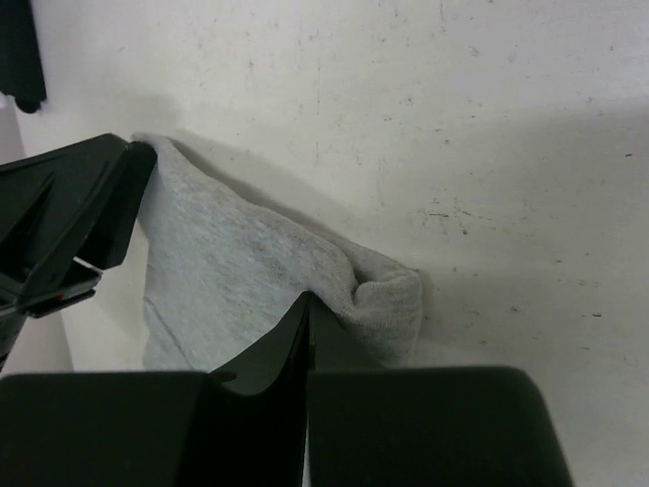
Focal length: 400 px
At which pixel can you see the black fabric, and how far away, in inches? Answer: I don't see the black fabric anywhere in the frame.
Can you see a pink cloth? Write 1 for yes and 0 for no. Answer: 0
Answer this for the image: the fabric at pixel <233, 264> closer to the camera than point <87, 258>? Write 1 for yes and 0 for no. Answer: 1
Given point <395, 77> and point <312, 141>, return the one closer to the camera. Answer in a sentence. Answer: Of point <395, 77> and point <312, 141>, nearest the camera position is point <395, 77>.
depth check: point <250, 190> vs point <326, 287>, which is farther
Answer in a sentence. Answer: Out of point <250, 190> and point <326, 287>, the one further from the camera is point <250, 190>.
